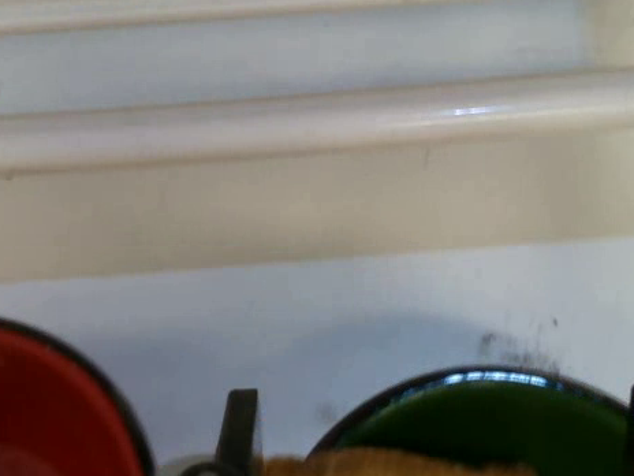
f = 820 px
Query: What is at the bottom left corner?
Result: It is a round, bowl-like container with a red inside and a dark rim.
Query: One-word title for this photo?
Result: Bowls
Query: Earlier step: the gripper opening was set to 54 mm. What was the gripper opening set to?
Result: The gripper opening was set to 54 mm.
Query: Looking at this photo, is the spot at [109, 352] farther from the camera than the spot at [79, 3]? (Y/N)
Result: Y
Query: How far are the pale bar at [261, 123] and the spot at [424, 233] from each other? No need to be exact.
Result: 12 centimeters
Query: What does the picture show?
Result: A close view of a red round container and a green one, both with dark rims, on a white surface below pale horizontal bars.
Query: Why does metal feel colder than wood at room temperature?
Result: Metal conducts heat away from your skin faster than wood does.
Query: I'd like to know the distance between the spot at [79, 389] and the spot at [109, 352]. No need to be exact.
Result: 7 centimeters
